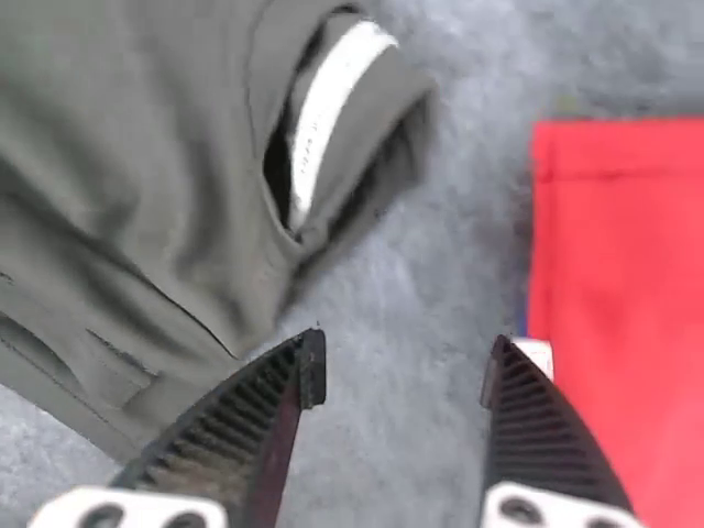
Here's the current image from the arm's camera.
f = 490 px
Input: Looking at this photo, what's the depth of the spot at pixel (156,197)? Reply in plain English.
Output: Along the camera's viewing axis, the spot at pixel (156,197) is 19.0 cm out.
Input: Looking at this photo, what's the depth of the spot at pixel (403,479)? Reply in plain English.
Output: Along the camera's viewing axis, the spot at pixel (403,479) is 22.9 cm out.
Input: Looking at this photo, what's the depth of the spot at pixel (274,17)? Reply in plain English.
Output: Along the camera's viewing axis, the spot at pixel (274,17) is 17.6 cm out.
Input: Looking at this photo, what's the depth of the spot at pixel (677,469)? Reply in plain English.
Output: Along the camera's viewing axis, the spot at pixel (677,469) is 18.8 cm out.
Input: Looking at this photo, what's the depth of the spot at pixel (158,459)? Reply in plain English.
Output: Along the camera's viewing axis, the spot at pixel (158,459) is 8.4 cm out.
